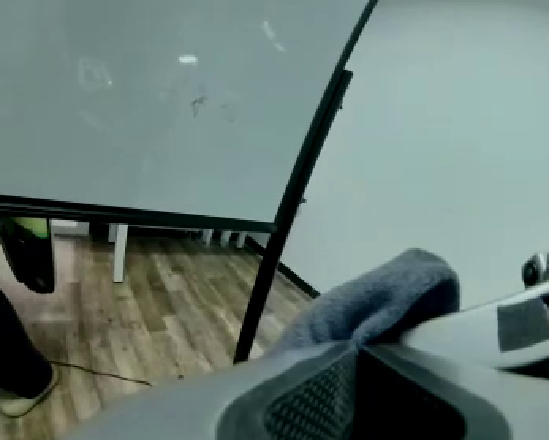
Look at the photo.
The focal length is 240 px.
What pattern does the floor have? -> The floor has a wood-plank pattern in mixed brown tones.
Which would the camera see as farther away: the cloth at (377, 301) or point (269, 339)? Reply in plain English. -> Depth comparison of the cloth at (377, 301) and point (269, 339): the farther is point (269, 339).
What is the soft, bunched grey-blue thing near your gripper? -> It looks like a piece of fuzzy cloth.
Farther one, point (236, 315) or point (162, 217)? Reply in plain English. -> Between point (162, 217) and point (236, 315), the one that lies farther from the camera is point (236, 315).
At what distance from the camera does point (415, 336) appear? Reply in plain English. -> Point (415, 336) is at a depth of 80 millimetres.
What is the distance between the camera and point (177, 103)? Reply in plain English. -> From the lens, point (177, 103) is about 221 millimetres away.
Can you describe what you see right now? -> I see a tilted whiteboard with a black frame in front of a pale wall, part of a person's legs and feet at the left, and a bunched grey-blue cloth beside the gripper in the foreground.
